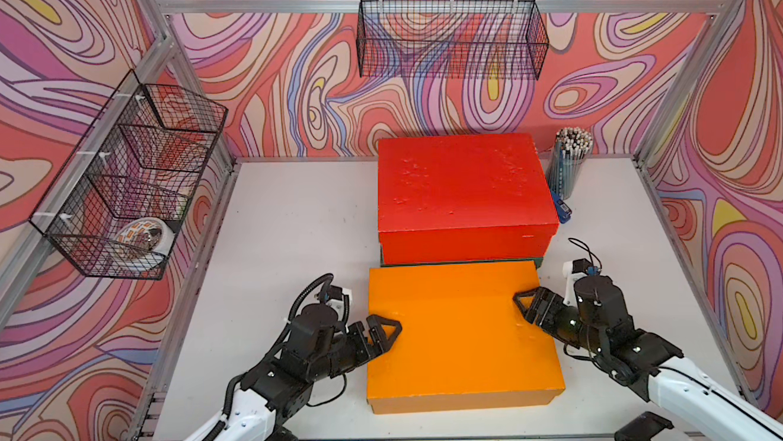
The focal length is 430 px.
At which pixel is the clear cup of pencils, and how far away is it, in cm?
(572, 147), 100.1 cm
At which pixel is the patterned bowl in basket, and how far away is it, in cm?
(142, 243), 70.9 cm
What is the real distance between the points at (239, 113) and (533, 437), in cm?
101.0
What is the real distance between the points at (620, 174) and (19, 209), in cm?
128.1
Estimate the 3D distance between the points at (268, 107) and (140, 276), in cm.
57.6
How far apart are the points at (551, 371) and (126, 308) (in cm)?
80.4
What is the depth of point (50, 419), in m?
0.66
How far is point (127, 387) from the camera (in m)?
0.83
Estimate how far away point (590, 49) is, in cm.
102.8
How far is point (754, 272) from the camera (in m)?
0.85
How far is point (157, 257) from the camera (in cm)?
65.7
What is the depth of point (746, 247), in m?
0.87
